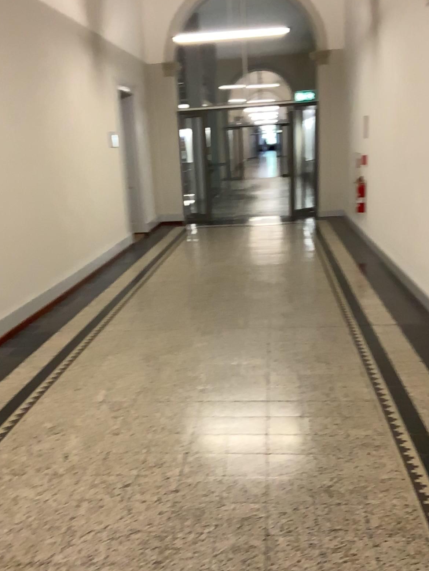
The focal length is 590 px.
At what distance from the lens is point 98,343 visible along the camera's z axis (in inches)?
183

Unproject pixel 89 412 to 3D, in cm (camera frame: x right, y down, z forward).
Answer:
(-73, 74, 345)

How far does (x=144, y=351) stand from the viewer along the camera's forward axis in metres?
4.44

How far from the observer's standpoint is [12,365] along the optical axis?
425cm

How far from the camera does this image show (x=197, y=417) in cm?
332

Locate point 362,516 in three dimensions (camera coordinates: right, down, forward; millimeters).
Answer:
(590, 925, 2373)

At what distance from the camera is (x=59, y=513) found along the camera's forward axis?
98.1 inches

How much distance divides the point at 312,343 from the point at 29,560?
2.68 meters

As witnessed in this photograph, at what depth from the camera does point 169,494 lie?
2593mm

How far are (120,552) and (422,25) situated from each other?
450 centimetres

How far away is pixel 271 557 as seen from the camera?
2.17m

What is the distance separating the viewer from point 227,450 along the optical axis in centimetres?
294

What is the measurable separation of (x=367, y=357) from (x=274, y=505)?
182 centimetres

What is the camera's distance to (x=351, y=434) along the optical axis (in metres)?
3.04

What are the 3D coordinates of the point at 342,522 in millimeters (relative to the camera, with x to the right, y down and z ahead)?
(508, 938, 2348)
